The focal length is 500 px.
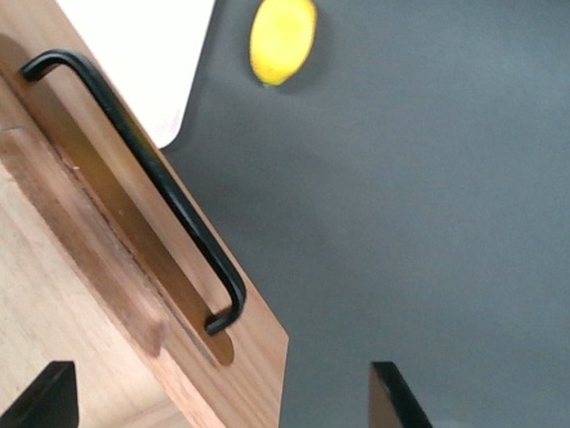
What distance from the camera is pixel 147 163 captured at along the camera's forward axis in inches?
7.09

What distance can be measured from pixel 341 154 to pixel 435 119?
0.09 metres

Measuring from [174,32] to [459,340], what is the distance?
1.446 ft

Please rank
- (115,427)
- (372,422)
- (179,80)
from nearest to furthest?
(372,422), (115,427), (179,80)

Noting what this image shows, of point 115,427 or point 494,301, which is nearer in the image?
point 115,427

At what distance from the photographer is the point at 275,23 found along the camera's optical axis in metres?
0.43

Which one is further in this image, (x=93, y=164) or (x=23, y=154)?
(x=93, y=164)

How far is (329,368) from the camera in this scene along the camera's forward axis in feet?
1.92

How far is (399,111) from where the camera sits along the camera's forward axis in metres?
0.48

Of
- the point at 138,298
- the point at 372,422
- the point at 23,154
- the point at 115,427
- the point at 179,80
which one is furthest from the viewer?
the point at 179,80

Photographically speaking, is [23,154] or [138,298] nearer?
[23,154]

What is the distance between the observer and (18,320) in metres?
0.30

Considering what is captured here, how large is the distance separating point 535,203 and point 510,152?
2.30 inches

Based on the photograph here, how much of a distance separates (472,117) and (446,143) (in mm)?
33

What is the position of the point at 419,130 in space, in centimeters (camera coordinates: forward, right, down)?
(48.6, 12.9, -8.0)

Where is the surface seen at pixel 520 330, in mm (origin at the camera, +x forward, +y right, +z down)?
(550, 250, 124)

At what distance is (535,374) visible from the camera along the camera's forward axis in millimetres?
566

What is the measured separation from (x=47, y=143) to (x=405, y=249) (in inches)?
16.45

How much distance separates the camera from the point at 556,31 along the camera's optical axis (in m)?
0.45

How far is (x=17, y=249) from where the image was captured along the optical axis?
28.8 centimetres

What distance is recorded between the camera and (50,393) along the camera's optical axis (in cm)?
12.1

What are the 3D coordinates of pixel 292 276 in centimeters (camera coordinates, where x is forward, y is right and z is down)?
(54.9, 0.7, 6.8)

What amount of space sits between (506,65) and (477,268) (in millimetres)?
204
